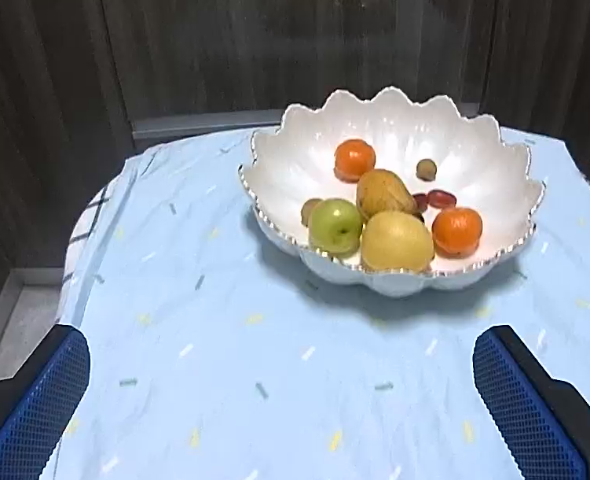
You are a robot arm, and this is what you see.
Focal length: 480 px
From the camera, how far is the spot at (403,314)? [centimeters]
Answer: 38.7
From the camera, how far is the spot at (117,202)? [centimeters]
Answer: 48.6
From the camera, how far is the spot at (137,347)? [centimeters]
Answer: 36.5
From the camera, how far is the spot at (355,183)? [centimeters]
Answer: 50.6
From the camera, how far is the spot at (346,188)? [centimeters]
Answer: 50.1
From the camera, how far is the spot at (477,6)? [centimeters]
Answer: 61.5
